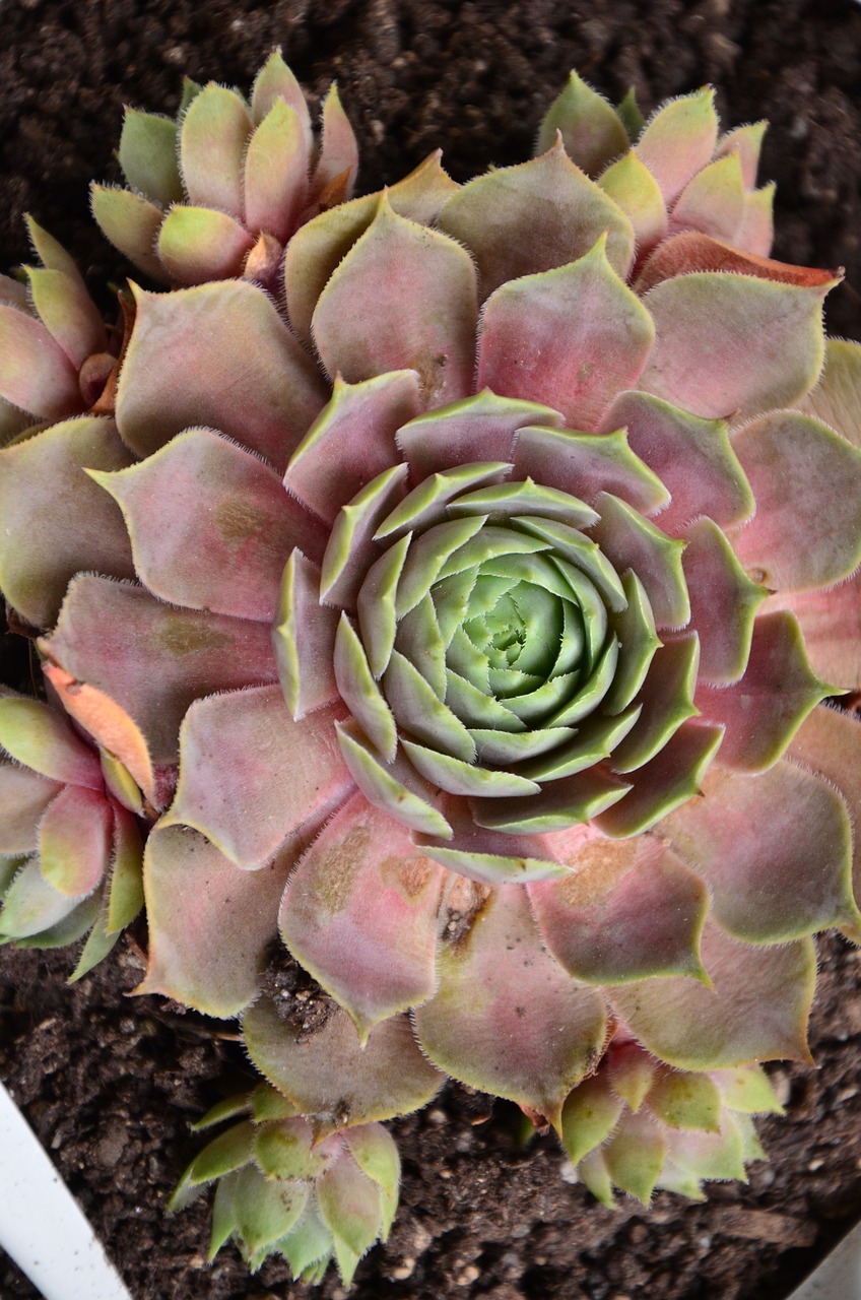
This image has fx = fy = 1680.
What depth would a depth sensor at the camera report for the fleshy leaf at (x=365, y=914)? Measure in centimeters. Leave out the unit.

18.2

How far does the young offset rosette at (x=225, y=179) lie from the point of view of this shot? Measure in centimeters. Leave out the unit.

19.0

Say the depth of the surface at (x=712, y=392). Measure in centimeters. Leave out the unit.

18.9

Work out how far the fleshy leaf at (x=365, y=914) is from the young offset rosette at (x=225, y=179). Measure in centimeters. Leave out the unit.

8.4

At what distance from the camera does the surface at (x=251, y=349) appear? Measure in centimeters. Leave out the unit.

18.3

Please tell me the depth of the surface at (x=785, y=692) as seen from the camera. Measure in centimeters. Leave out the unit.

17.7

